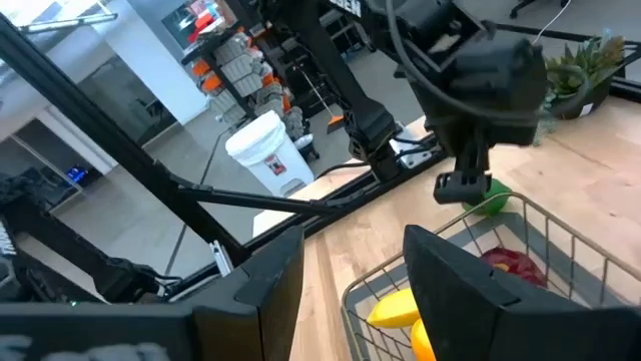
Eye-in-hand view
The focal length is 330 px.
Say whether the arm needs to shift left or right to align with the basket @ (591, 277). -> right
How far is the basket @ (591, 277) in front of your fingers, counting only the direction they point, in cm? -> 19.8
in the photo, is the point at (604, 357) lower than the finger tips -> yes
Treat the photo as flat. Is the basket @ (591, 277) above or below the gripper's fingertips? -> below
